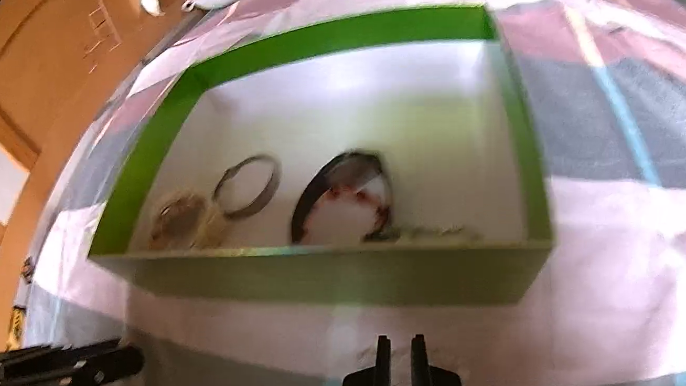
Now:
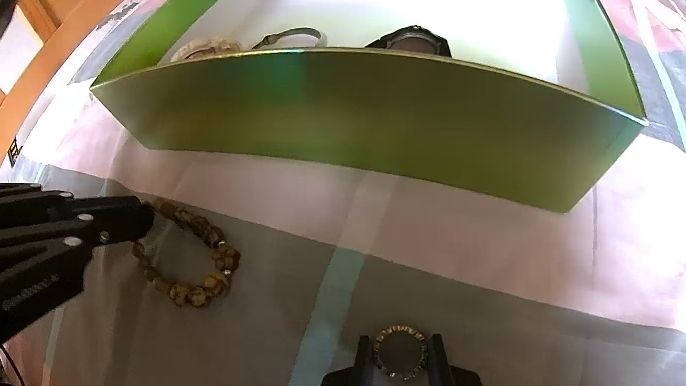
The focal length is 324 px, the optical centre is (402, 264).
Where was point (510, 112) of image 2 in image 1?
[426, 265]
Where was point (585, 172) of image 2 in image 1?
[518, 282]
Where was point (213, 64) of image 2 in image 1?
[180, 258]
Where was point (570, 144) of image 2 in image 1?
[491, 271]
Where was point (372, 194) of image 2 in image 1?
[343, 326]
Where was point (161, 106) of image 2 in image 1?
[152, 275]
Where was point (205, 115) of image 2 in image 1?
[190, 282]
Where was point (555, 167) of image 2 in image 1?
[487, 284]
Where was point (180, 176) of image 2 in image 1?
[186, 322]
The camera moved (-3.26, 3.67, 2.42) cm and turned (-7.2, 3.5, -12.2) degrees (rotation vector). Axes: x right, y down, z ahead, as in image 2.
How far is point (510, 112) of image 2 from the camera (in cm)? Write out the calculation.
In image 1: (426, 265)
Lens distortion: too large to triangulate
Depth ≈ 9.3 cm
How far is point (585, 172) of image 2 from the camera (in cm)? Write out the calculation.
In image 1: (518, 282)
Lens distortion: too large to triangulate
Depth ≈ 11.0 cm
